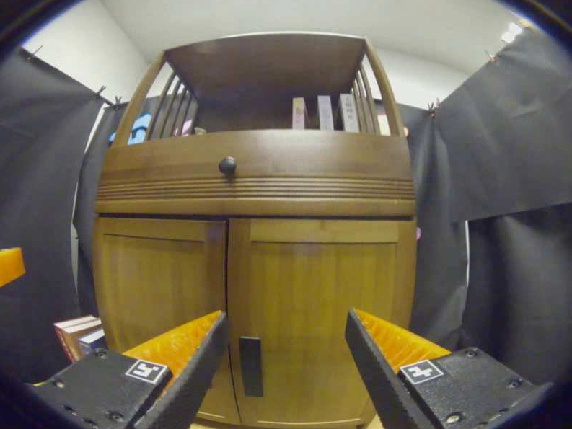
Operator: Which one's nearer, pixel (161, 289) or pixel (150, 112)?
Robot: Pixel (161, 289) is the nearer one.
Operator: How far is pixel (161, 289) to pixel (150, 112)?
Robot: They're about 1036 millimeters apart.
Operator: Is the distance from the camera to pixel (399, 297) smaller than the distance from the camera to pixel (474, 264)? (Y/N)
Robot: Y
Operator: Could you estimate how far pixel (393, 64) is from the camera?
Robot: Around 1424 millimeters.
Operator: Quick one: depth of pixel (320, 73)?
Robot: It's about 623 millimeters away.
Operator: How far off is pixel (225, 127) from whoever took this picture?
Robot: Roughly 773 millimeters from the viewpoint.
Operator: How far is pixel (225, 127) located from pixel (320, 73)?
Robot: Straight line: 400 millimeters.
